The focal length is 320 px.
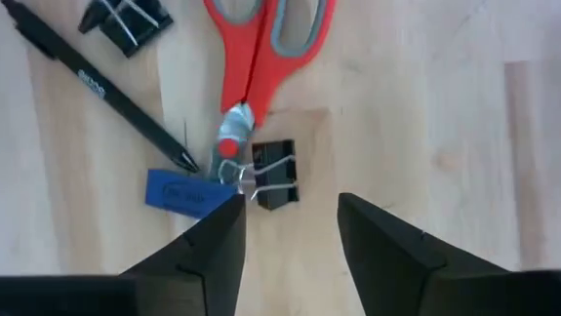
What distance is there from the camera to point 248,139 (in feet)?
0.544

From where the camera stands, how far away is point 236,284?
87 millimetres

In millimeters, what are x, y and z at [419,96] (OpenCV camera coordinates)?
(71, -32, 165)

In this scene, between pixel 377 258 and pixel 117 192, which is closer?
pixel 377 258

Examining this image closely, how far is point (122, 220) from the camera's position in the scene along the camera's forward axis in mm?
172

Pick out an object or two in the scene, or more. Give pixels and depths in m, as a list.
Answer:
- red scissors [261,41]: 0.158 m
- small black binder clip [275,176]: 0.158 m
- black pen [96,84]: 0.163 m

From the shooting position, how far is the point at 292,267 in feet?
0.555

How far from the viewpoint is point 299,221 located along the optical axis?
0.554 feet

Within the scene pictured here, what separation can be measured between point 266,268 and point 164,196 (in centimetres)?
6.6

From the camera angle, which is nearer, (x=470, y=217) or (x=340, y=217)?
(x=340, y=217)

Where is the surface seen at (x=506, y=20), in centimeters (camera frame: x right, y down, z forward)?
(11.5, -7.0, 16.3)

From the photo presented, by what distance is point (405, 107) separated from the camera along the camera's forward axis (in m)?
0.166

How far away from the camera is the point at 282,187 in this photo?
0.160 meters

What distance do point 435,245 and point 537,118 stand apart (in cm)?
14.0

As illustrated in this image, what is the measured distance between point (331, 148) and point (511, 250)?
0.105m

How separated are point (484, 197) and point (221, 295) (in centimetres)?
15.1

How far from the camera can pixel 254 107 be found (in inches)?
6.35

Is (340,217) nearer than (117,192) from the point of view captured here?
Yes
